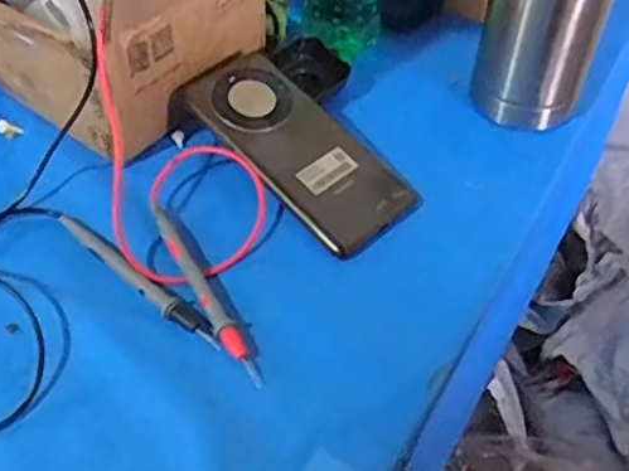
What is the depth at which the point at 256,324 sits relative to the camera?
46.6 cm

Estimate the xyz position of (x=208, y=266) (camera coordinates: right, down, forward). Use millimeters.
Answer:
(-66, 19, 485)

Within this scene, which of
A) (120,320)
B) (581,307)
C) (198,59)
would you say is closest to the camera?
(120,320)

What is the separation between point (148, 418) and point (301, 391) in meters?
0.086

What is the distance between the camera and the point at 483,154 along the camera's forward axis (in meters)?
0.557

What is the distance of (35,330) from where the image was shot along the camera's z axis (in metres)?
0.457

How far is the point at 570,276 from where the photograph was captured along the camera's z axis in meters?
0.957

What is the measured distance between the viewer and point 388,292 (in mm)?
485

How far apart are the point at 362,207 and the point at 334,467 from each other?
0.176 meters

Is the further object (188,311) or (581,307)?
(581,307)

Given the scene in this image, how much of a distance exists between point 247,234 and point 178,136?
0.109 metres

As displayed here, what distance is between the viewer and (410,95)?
604 mm

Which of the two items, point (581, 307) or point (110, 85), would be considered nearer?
point (110, 85)

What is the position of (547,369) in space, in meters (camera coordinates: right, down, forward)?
(0.300, 0.173, 1.017)

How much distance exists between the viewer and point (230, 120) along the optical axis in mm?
528

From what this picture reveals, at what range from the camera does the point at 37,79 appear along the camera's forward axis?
21.36 inches

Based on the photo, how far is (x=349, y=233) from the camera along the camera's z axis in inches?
19.71

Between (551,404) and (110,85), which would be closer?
(110,85)

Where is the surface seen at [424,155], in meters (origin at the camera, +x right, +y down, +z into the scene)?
(0.078, -0.057, 0.559)

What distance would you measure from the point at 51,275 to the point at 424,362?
0.233m

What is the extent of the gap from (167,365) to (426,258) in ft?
0.580

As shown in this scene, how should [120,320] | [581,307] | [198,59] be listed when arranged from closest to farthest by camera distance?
1. [120,320]
2. [198,59]
3. [581,307]

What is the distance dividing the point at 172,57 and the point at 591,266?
2.059ft
